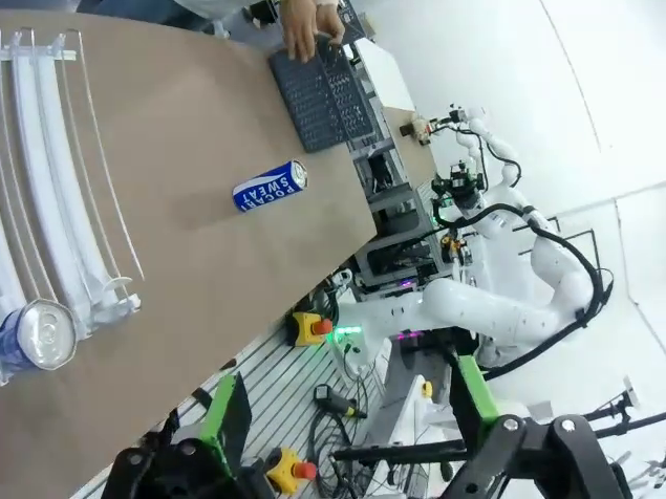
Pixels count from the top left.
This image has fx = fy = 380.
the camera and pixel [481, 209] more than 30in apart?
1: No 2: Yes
2
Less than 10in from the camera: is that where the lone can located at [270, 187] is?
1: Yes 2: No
2
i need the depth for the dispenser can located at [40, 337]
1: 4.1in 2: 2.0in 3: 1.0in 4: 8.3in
4
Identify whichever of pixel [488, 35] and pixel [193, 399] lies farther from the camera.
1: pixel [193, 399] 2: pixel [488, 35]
2
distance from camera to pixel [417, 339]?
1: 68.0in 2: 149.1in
2
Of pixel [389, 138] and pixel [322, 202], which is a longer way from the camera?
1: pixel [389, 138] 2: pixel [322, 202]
1
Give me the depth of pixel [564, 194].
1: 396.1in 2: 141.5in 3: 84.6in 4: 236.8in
2
